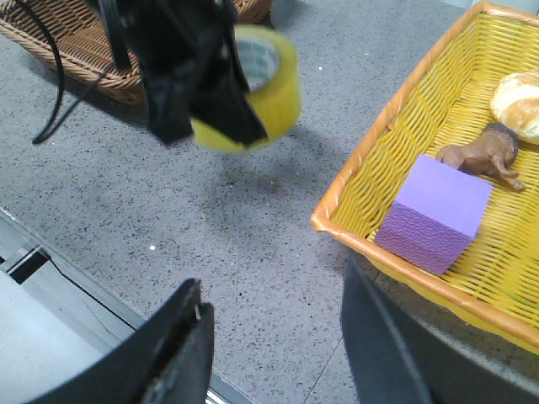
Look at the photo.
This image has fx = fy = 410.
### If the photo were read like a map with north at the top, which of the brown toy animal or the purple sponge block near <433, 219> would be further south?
the purple sponge block

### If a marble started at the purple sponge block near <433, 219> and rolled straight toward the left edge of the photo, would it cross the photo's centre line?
yes

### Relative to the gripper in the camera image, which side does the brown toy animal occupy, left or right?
right

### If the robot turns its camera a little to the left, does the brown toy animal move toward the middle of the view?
no

